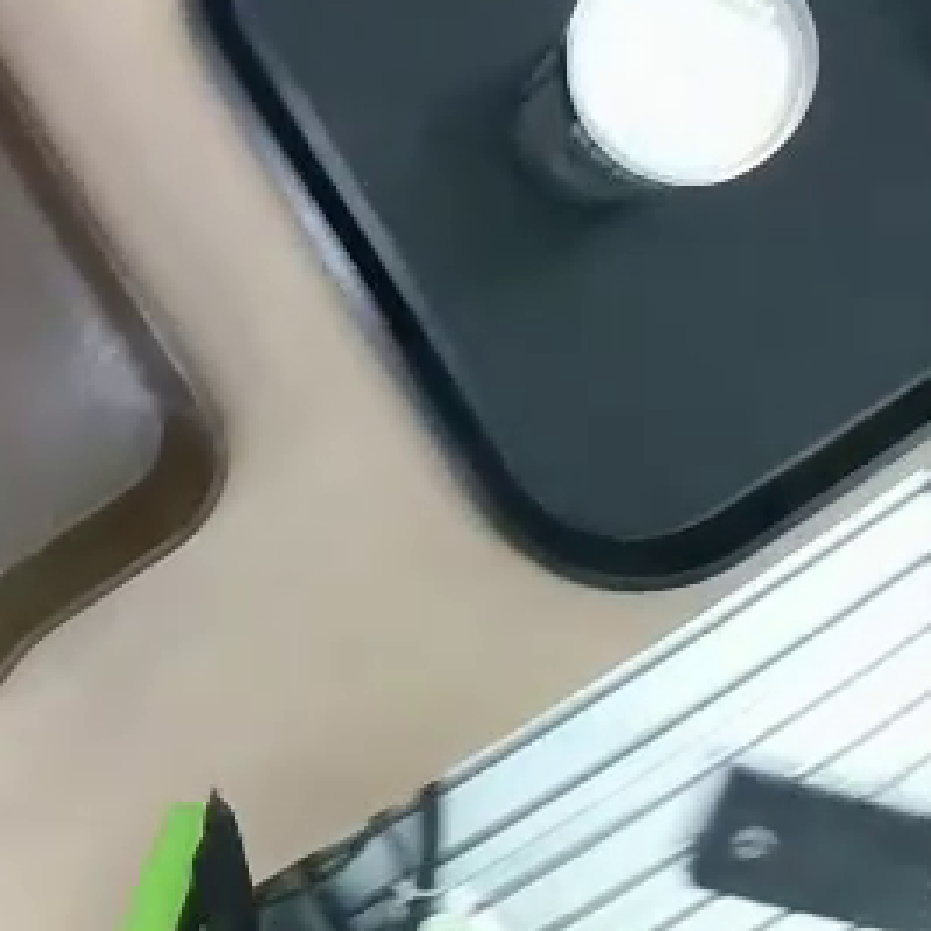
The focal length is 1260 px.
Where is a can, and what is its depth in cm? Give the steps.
Position in the image: (677, 78)
Endpoints: (571, 18), (787, 141)
Size in the image = sqrt((787 - 571)^2 + (141 - 18)^2) = 249 px
Real size ≈ 5.2 cm
Depth = focal length * real size / size in the image = 1260 * 5.2 / 249 = 26.3 cm
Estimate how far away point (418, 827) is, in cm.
55.6
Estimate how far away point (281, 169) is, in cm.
35.7
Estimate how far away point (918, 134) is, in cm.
38.4
